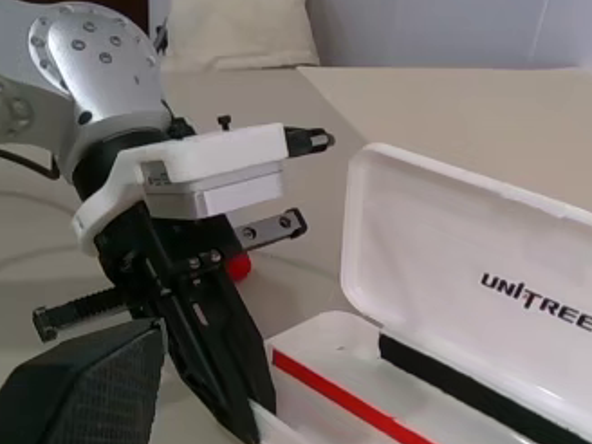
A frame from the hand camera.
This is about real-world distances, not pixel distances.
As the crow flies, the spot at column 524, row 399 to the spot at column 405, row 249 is 9 cm.
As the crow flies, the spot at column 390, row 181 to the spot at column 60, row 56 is 15 cm.
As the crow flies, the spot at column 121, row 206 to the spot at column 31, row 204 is 22 cm.
